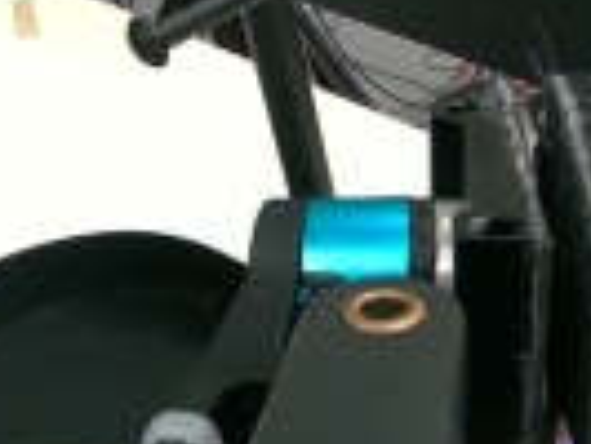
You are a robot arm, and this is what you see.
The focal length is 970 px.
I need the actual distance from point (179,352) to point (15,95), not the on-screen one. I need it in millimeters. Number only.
236
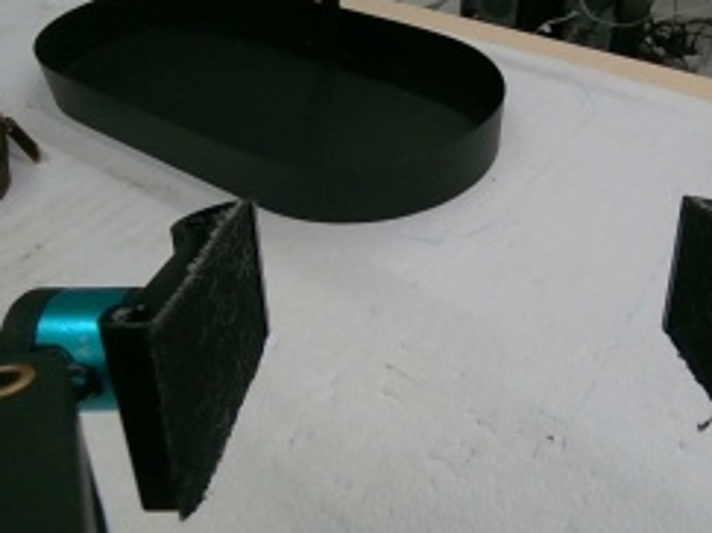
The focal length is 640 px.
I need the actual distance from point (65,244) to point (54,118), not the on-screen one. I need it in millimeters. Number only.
125
